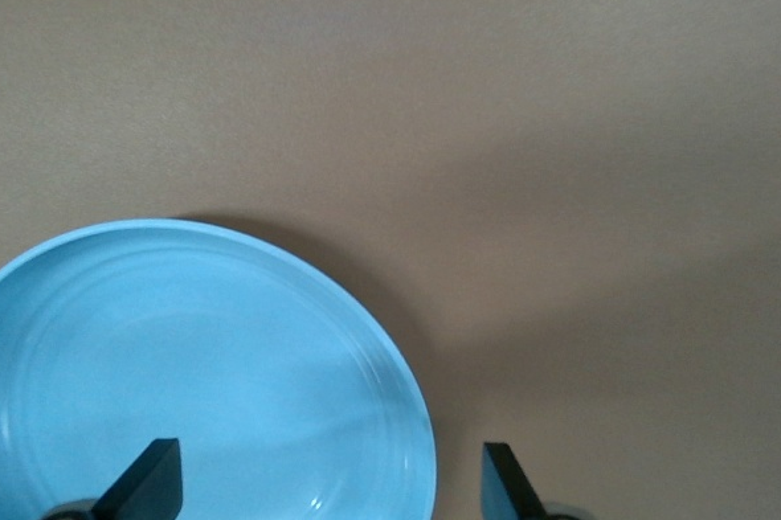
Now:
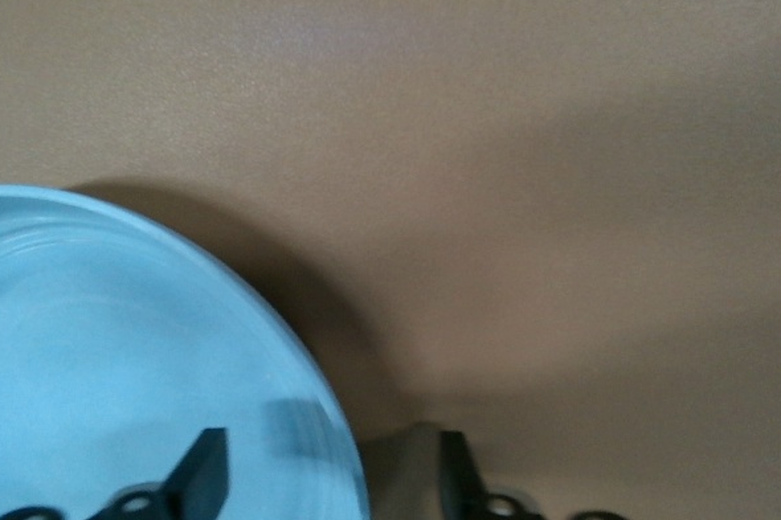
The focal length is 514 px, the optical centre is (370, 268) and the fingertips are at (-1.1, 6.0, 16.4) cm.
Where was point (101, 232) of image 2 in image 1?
[203, 252]
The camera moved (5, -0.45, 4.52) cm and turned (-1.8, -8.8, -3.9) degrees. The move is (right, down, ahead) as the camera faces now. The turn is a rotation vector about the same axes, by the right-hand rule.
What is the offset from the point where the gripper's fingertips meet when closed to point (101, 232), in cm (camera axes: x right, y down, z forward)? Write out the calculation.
Same point in image 1: (203, 252)
Lens distortion: small
With the camera's turn undone = (203, 252) rotated by (1.8, 8.8, 3.9) degrees = (288, 228)
Shift in x = 288 - 101 = 187 px
Pixels from centre = 288 - 370 = -82 px
Depth = (focal length · move right - pixels from centre · move ahead) / shift = (514 · 5 - (-82) · 4.52) / 187 = (2570 - (-370.64)) / 187 = 2940.64 / 187 = 15.7 cm
Right of the camera = (x - centre x) · depth / focal length = (101 - 370) · 15.7 / 514 = -8.2 cm
Down from the camera = (y - centre y) · depth / focal length = (232 - 268) · 15.7 / 514 = -1.1 cm
Offset = (right, down, depth) - fingertips = (-8.2, -1.1, 15.7) - (-1.1, 6.0, 16.4) = (-7.1, -7.1, -0.7) cm
Is that point where the fingertips would close? no
